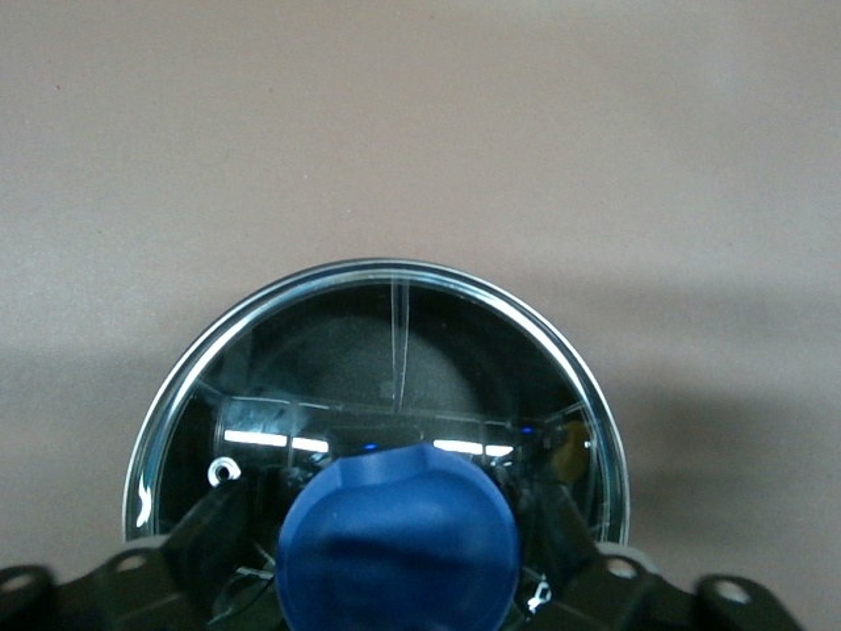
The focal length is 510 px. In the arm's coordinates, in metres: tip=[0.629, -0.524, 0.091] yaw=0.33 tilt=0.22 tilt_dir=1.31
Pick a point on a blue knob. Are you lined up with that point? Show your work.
Blue knob: pixel (393, 542)
Where the gripper would land: (392, 513)
Offset right in the picture ≈ -0.002 m
Offset up in the picture ≈ 0.004 m
Picture right, in the arm's axes = (cos(yaw), sin(yaw)) = (cos(0.33), sin(0.33)) = (0.946, 0.324)
Picture up, in the arm's axes = (-sin(yaw), cos(yaw)) = (-0.324, 0.946)
Move = offset right * picture right + offset up * picture up = -0.002 * (0.946, 0.324) + 0.004 * (-0.324, 0.946) = (-0.003, 0.003) m
Goal = tip + move = (0.629, -0.524) + (-0.003, 0.003) = (0.626, -0.521) m
Distance to move = sqrt((-0.003)^2 + 0.003^2) = 0.004 m
Lined up (within 0.02 m)? 0.004 < 0.02, so yes
